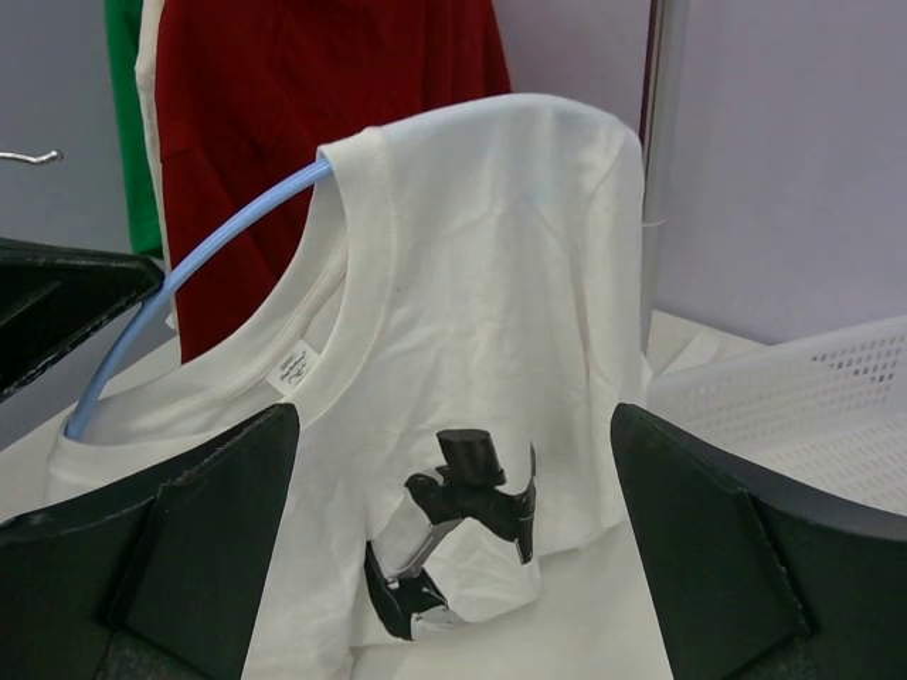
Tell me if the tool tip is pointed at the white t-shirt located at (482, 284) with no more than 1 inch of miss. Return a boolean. False
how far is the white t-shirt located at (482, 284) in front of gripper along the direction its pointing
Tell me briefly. 4.7 inches along the approach axis.
